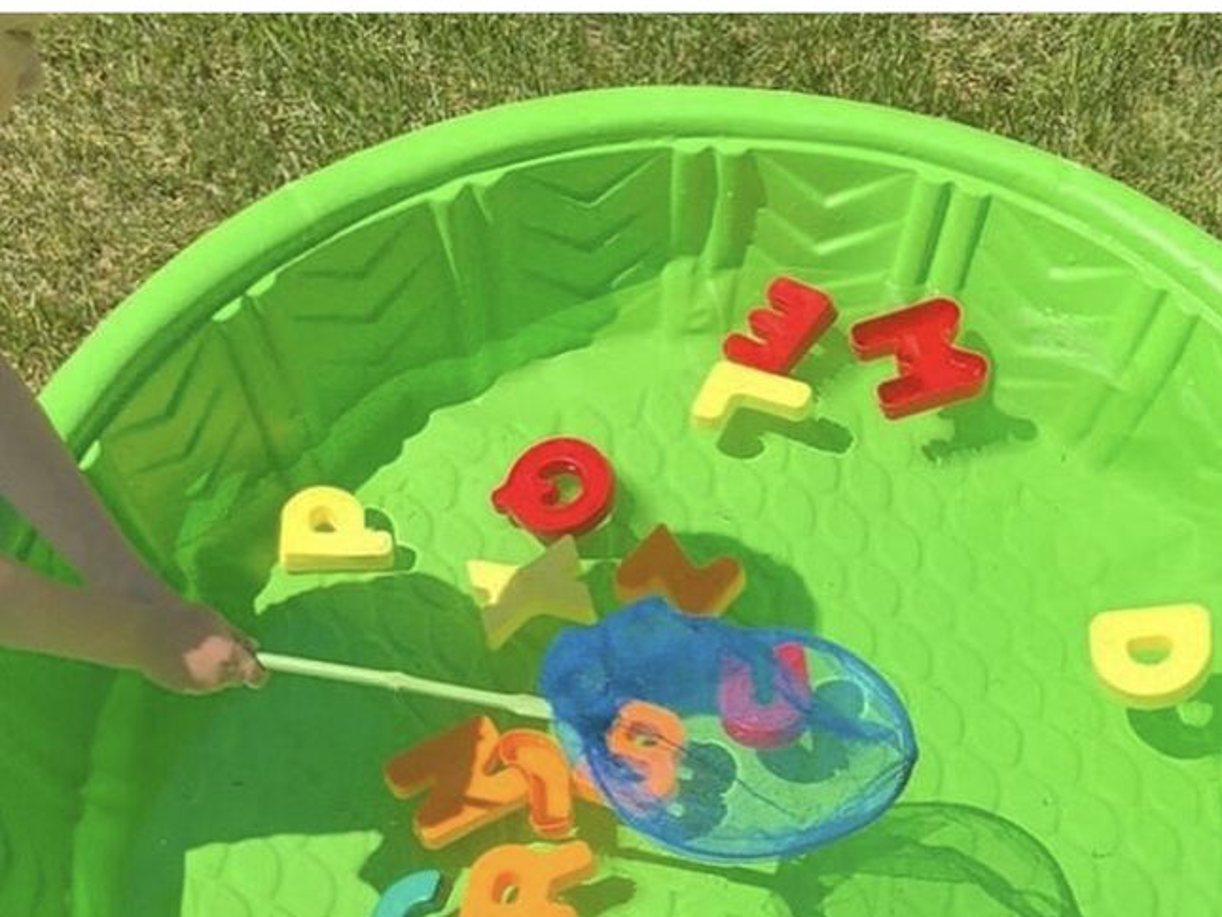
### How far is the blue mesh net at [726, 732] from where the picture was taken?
About 1.65 metres

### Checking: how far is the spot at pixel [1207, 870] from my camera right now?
About 1.65 metres

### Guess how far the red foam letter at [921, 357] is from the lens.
About 1.77 metres

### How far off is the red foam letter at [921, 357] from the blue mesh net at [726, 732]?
About 0.30 metres

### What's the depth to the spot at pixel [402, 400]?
About 1.79 metres

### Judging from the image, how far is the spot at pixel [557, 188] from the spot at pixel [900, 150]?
About 0.22 metres

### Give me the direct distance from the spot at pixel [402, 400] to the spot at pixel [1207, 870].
About 0.60 metres

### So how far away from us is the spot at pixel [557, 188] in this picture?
About 1.75 metres

